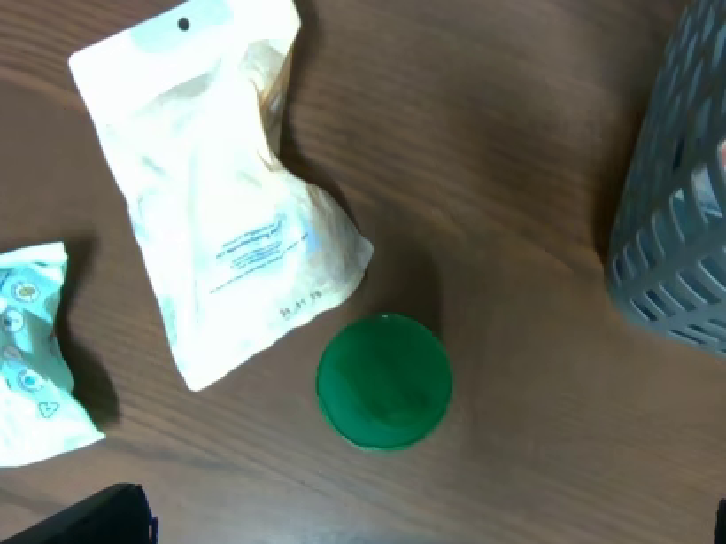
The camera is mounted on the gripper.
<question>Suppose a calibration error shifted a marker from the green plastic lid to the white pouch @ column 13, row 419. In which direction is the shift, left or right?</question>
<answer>Left.</answer>
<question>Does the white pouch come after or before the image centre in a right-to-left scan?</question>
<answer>After.</answer>
